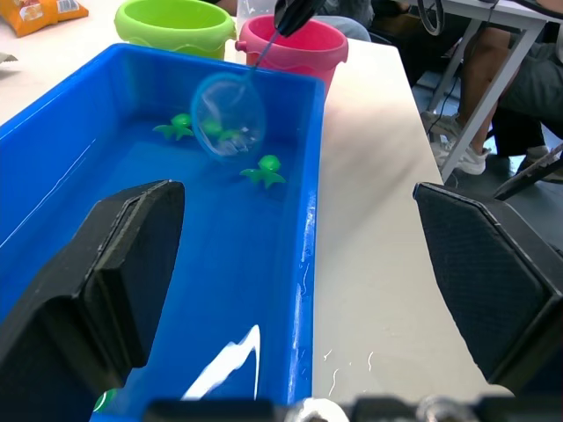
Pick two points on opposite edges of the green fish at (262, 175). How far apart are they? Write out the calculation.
Actual span: about 2.3 cm
Edge pixels: (258, 163), (267, 188)
Span in the image = sqrt((267 - 258)^2 + (188 - 163)^2) = 27 px
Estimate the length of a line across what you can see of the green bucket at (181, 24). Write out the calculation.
Actual span: about 11.4 cm
Edge pixels: (117, 13), (235, 34)
Span in the image = sqrt((235 - 117)^2 + (34 - 13)^2) = 120 px
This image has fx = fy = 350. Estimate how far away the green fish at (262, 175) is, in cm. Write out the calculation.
Depth = focal length * actual span / span in the image = 350 * 2.3 / 27 = 29.8 cm
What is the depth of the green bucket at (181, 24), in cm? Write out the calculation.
Depth = focal length * actual span / span in the image = 350 * 11.4 / 120 = 33.2 cm
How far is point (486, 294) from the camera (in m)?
0.069
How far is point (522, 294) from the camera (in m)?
0.060
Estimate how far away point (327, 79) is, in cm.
35.0
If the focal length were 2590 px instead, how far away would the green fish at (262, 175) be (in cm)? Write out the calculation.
Depth = focal length * actual span / span in the image = 2590 * 2.3 / 27 = 220.6 cm
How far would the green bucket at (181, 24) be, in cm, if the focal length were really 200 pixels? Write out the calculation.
Depth = focal length * actual span / span in the image = 200 * 11.4 / 120 = 19.0 cm
